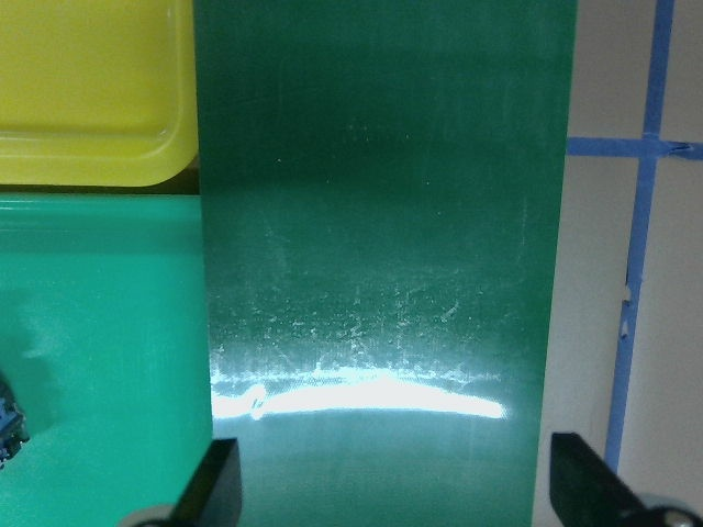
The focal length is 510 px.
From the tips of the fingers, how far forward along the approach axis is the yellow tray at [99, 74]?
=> 11.7 cm.
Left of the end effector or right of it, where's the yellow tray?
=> Left.
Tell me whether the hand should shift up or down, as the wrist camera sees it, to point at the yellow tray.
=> Up.
